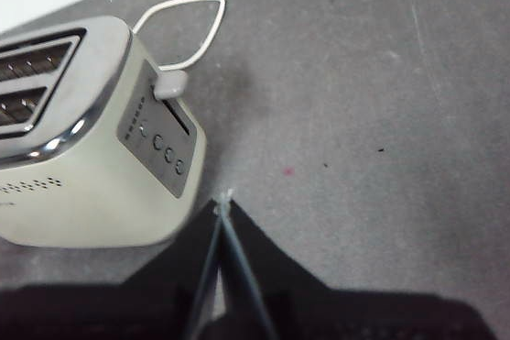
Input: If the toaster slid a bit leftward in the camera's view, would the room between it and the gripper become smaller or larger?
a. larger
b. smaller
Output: a
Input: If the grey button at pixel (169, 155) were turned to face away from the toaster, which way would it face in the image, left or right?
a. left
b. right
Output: b
